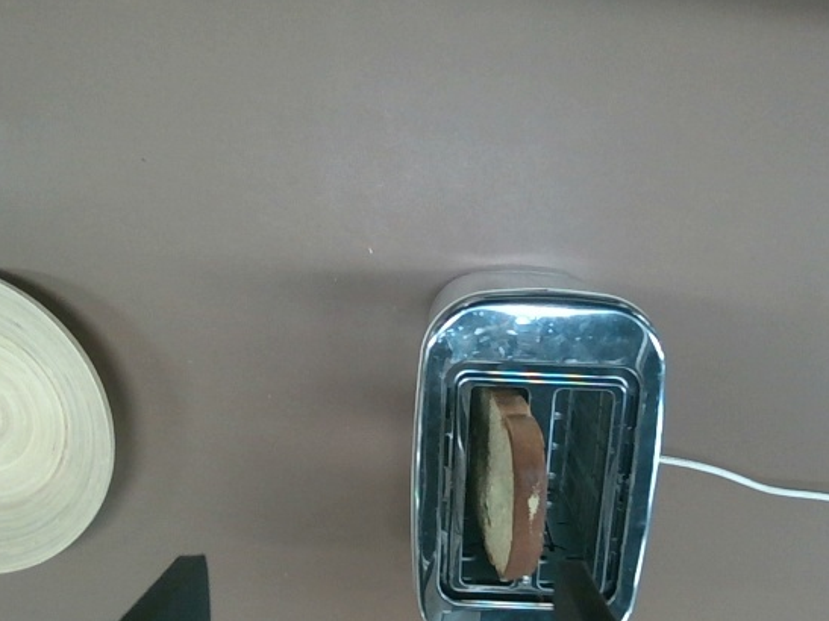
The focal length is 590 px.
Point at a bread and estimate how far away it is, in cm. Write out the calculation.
Pixel: (508, 464)
Opposite edges: (509, 390), (509, 579)
Apparent size = 579 - 390 = 189 px
True size ~ 11.2 cm
Distance = focal length * true size / apparent size = 590 * 11.2 / 189 = 35.0 cm
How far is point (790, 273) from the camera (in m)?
0.52
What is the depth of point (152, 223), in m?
0.53
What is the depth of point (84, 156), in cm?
51.9
